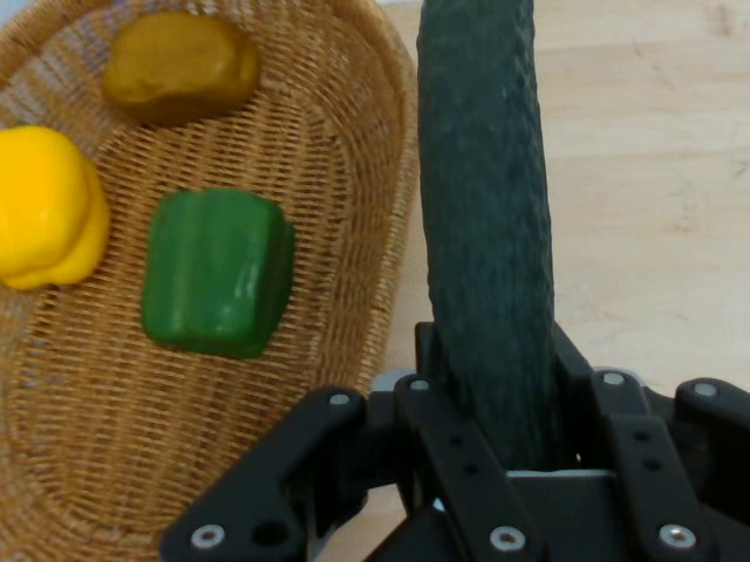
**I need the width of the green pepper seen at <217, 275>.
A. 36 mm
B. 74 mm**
B. 74 mm

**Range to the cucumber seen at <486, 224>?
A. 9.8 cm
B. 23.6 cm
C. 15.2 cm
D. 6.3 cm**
C. 15.2 cm

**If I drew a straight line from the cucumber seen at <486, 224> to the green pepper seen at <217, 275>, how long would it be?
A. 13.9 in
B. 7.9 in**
B. 7.9 in

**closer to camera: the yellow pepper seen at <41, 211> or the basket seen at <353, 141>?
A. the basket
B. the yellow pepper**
B. the yellow pepper

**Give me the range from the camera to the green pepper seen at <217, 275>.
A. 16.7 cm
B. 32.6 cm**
B. 32.6 cm

